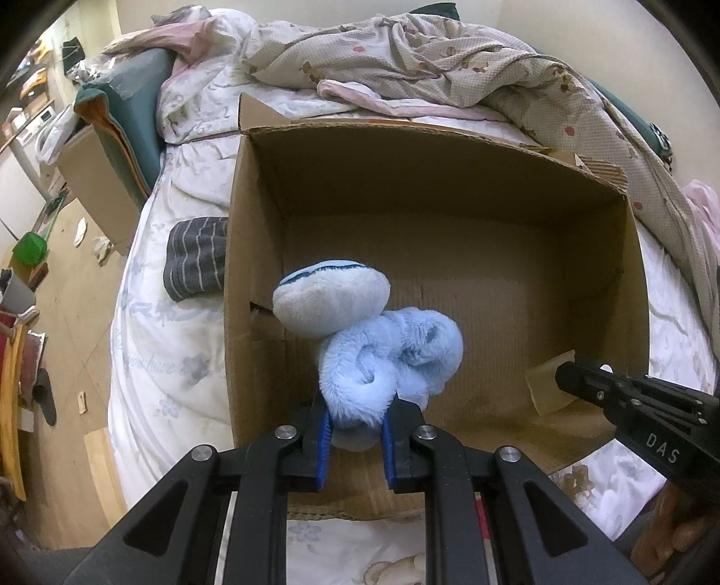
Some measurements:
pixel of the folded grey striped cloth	(196,257)
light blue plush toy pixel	(387,360)
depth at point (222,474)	2.4 in
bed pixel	(153,342)
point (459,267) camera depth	8.6 in
